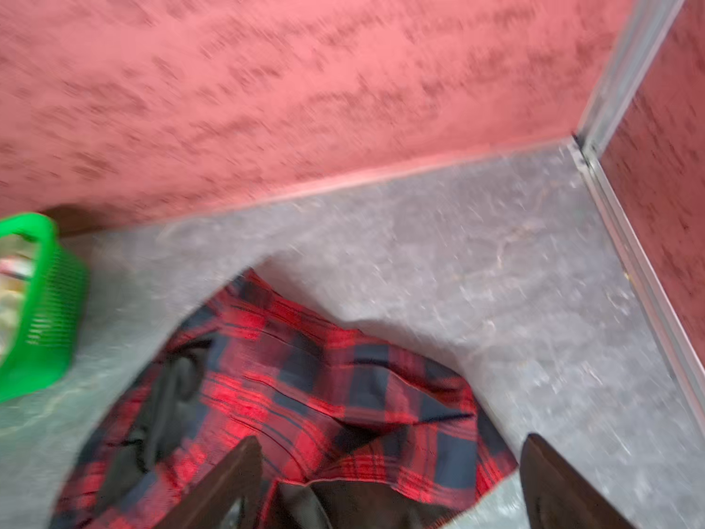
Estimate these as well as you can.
From where the picture was taken, the plaid cloth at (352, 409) is about 340 millimetres away.
The TCP must translate sideways to align with the plaid cloth, by 33 millimetres to the left.
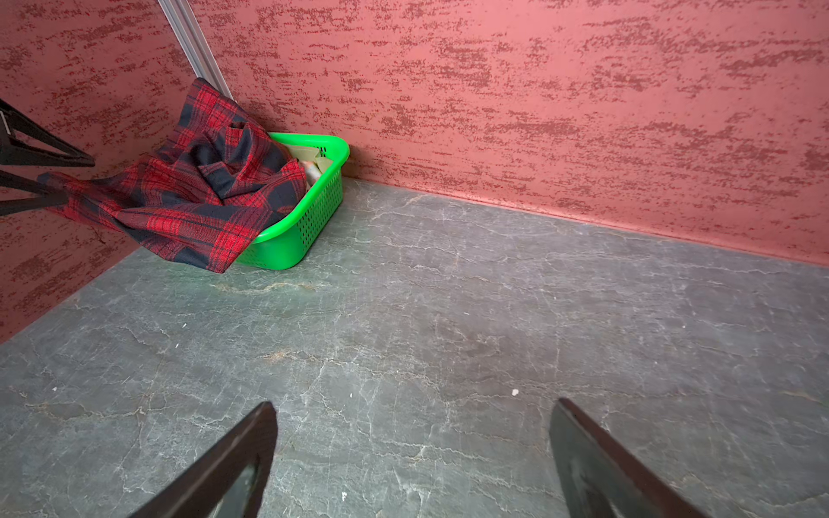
From where the picture was taken, the green perforated basket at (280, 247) is about 404 millimetres away.
The TCP must translate sideways to align with the plaid cloth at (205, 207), by 244 millimetres to the left.
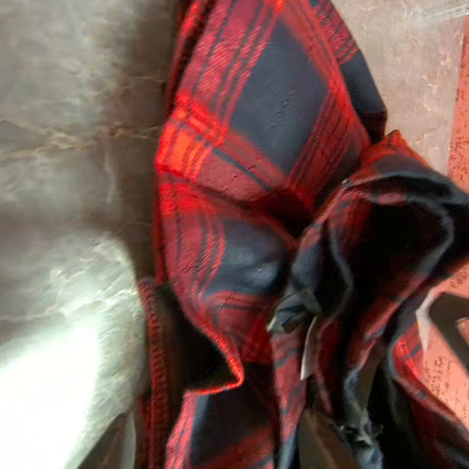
From where the picture was taken, the cloth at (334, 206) is about 144 millimetres away.
The TCP must translate sideways to align with the cloth, by 54 millimetres to the right.
